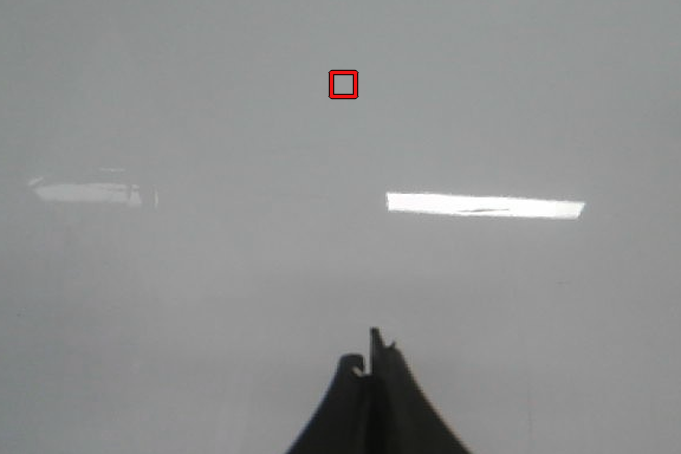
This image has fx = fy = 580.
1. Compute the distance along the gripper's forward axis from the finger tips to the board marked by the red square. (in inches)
Approx. 12.9 in
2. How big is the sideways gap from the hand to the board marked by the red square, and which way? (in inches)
Left: 0.8 in
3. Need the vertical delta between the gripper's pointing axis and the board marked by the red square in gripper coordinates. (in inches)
Up: 1.1 in
